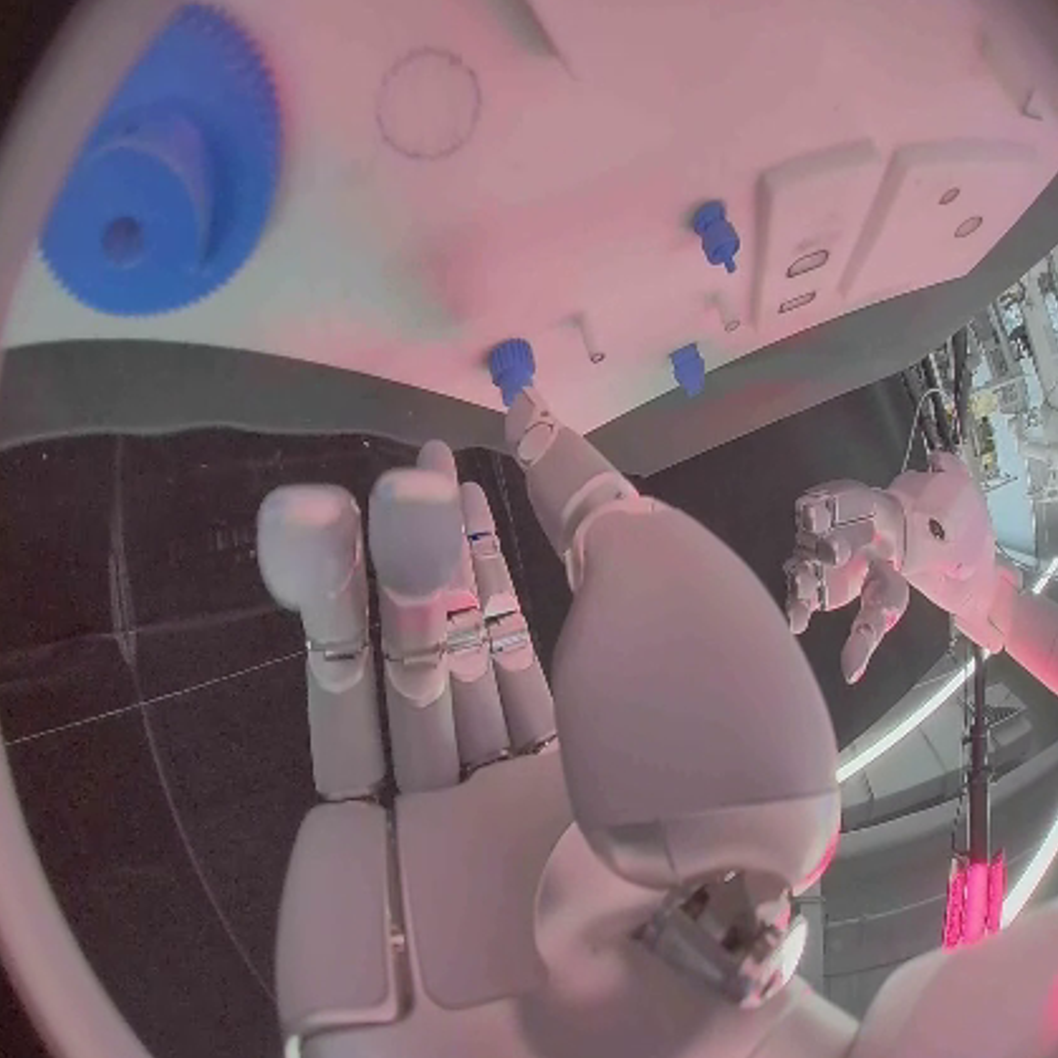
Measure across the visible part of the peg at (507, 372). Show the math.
Real size ≈ 2.0 cm
Edge pixels: (492, 380), (533, 361)
Size in the image = √((533 − 492)² + (380 − 361)²) = 45 px
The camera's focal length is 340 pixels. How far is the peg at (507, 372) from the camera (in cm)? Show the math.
Depth = focal length × real size ÷ size in the image = 340 × 2.0 ÷ 45 = 15.1 cm
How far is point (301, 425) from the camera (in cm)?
13.2
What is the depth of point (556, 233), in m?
0.095
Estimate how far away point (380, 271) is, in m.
0.082
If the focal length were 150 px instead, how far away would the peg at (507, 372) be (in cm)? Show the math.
Depth = focal length × real size ÷ size in the image = 150 × 2.0 ÷ 45 = 6.7 cm
